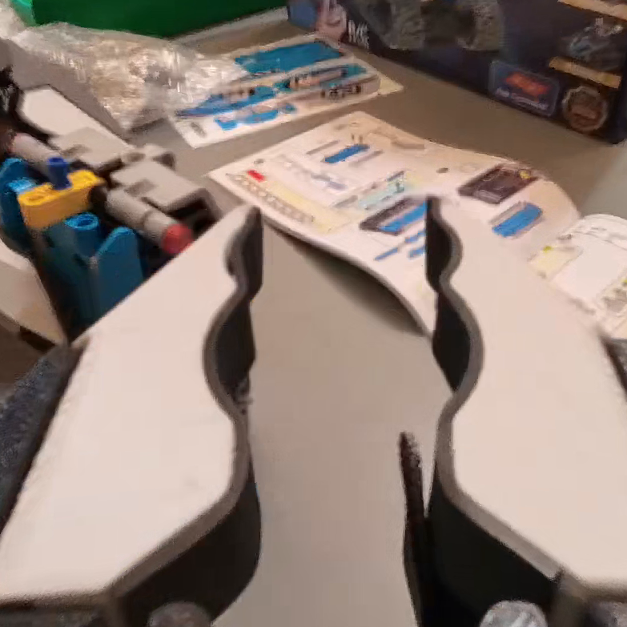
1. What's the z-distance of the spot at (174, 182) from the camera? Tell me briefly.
Somewhere near 18.3 centimetres.
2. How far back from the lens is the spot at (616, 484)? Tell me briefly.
I'd estimate 7.1 centimetres.
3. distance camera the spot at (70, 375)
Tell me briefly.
Approximately 9.1 centimetres.
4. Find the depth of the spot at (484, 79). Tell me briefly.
The depth is 45.1 centimetres.
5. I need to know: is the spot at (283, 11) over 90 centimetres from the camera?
nope
